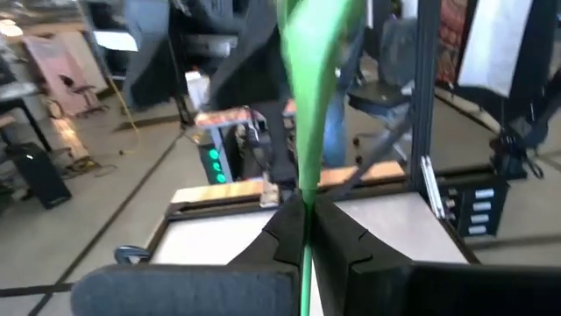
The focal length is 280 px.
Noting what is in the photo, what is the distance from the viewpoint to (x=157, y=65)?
15.1cm

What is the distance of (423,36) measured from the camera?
59.7cm

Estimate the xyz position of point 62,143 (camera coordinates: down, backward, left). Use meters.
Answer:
(-0.240, -3.974, 3.105)

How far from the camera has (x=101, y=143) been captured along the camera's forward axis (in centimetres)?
422.8

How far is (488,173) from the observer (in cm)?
77.5

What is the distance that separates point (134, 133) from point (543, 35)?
478.8 centimetres

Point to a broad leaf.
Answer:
(313, 61)

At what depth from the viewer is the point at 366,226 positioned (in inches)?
27.45

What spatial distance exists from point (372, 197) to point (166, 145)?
3509 millimetres

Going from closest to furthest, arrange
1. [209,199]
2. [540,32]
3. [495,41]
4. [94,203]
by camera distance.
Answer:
[209,199] → [540,32] → [495,41] → [94,203]

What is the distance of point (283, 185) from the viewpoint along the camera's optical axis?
2.614 ft

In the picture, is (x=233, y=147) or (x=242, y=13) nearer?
(x=242, y=13)

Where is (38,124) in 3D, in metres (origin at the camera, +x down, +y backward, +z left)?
(-0.450, -3.483, 3.028)

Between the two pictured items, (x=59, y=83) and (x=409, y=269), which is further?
(x=59, y=83)

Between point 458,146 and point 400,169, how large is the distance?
216.9 cm

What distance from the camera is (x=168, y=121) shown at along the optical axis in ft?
15.430

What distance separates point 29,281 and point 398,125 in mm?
2575

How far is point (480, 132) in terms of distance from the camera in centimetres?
276.0
